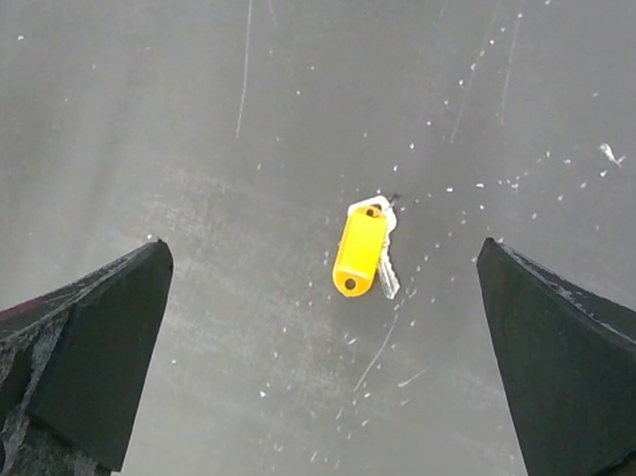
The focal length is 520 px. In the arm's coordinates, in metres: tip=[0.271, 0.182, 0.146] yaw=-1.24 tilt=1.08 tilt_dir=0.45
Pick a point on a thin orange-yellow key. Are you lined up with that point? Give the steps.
Thin orange-yellow key: pixel (366, 230)
Going straight down, the gripper lands at: (380, 267)
Error right in the image: about -0.007 m
Error up in the image: about 0.019 m
Image right, in the arm's axes = (cos(yaw), sin(yaw)) = (cos(-1.24), sin(-1.24)) = (0.325, -0.946)
Image up, in the arm's axes = (-sin(yaw), cos(yaw)) = (0.946, 0.325)
Move = error right * image right + error up * image up = -0.007 * (0.325, -0.946) + 0.019 * (0.946, 0.325) = (0.016, 0.013) m
Target = tip + move = (0.271, 0.182) + (0.016, 0.013) = (0.287, 0.195) m
Length of the move = sqrt(0.016^2 + 0.013^2) = 0.021 m
Lined up (within 0.02 m)? 0.021 >= 0.02, so no
